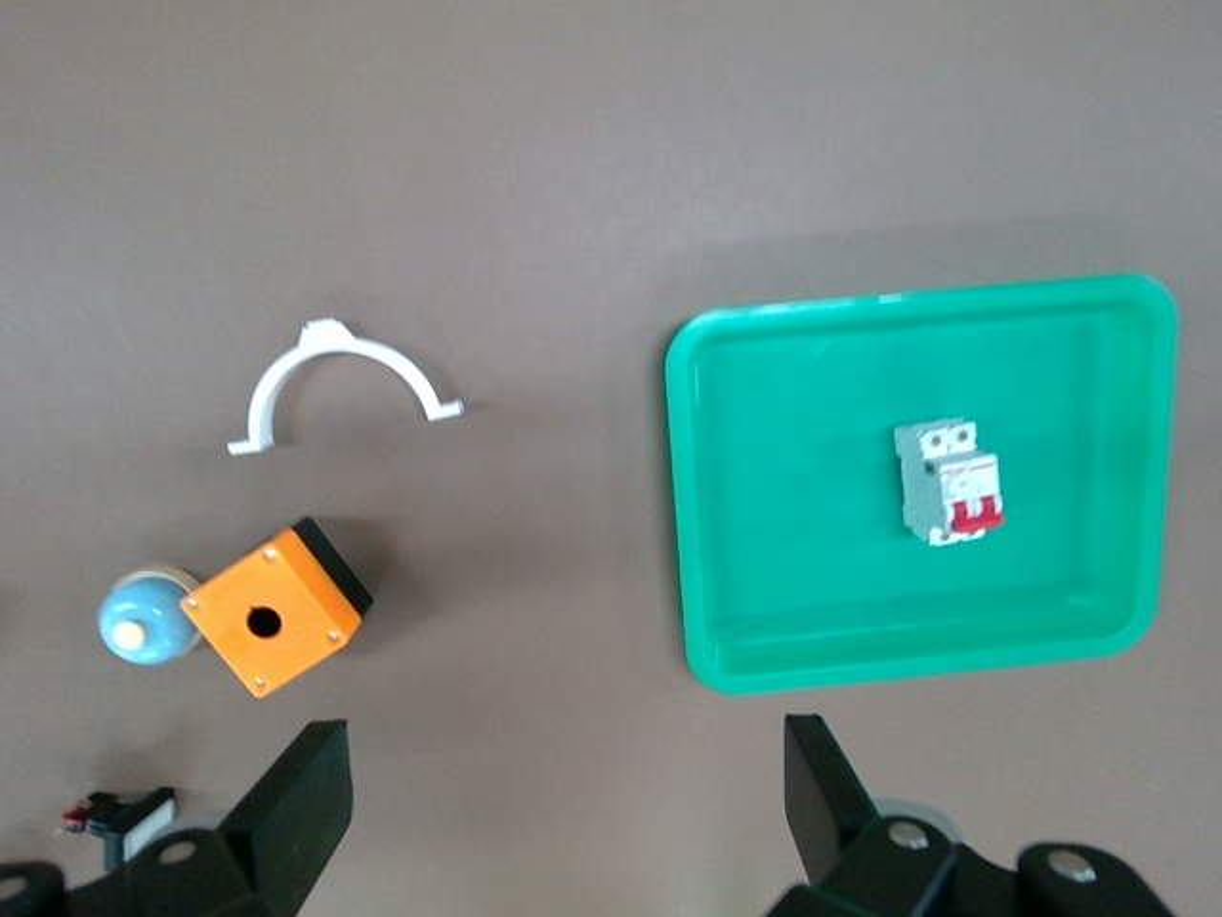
- breadth of the green tray: 327 millimetres
- distance camera to the green tray: 530 millimetres
